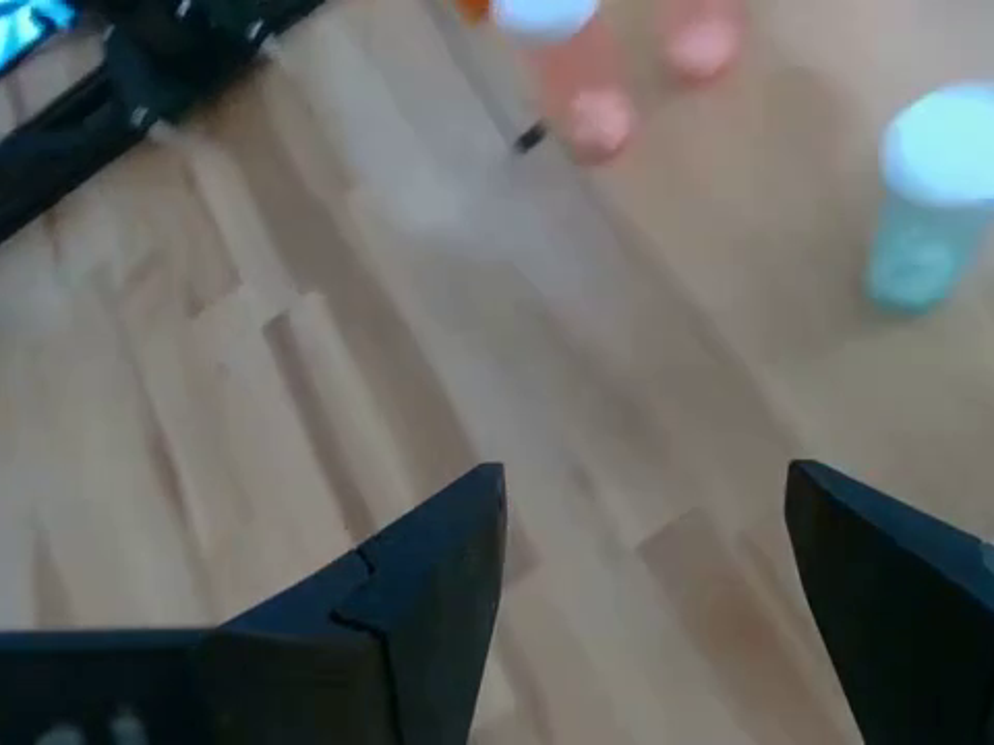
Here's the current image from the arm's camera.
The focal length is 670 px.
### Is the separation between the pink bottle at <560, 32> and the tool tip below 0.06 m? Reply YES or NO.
NO

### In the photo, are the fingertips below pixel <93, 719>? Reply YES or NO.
NO

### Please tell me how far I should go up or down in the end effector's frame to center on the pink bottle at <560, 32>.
up: 0.077 m

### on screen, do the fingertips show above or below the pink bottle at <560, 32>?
below

